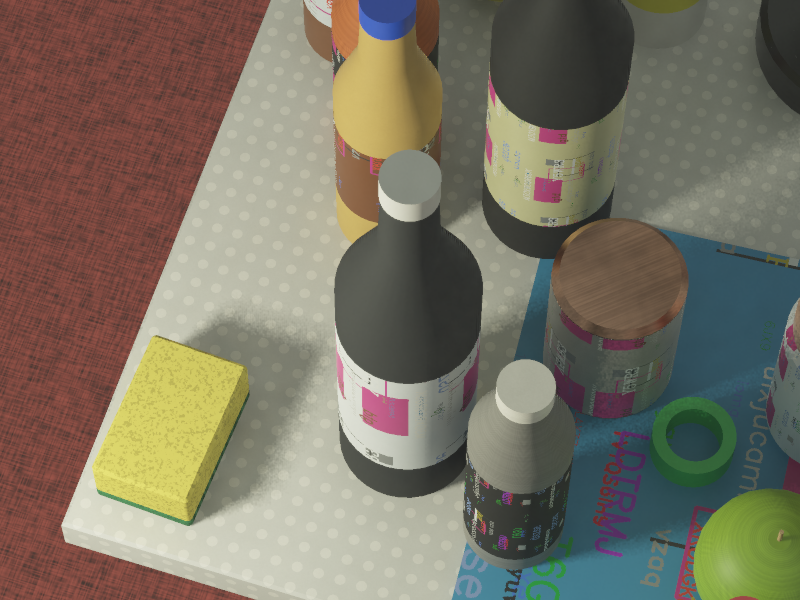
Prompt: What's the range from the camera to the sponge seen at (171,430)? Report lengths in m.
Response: 1.67 m

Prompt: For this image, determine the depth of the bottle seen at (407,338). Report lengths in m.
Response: 1.52 m

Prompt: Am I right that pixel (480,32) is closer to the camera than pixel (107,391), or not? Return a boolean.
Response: true

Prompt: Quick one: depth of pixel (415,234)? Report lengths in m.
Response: 1.46 m

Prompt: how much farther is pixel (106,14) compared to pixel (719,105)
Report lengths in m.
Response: 0.98 m

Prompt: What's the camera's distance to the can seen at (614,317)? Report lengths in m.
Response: 1.62 m

